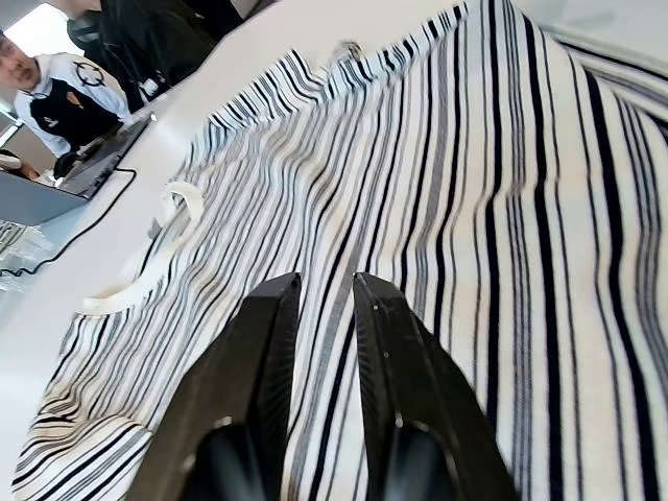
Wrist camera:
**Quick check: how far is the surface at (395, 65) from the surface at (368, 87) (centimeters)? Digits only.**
2.5

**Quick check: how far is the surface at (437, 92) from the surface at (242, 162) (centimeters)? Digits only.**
20.3

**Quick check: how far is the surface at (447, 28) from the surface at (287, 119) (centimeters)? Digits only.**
16.3

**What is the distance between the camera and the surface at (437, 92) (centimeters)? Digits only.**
20.7

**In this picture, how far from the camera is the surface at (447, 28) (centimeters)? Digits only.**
23.8

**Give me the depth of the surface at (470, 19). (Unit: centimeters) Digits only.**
22.7

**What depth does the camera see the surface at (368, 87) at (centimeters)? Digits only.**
26.5

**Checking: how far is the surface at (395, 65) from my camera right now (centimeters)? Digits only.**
25.7

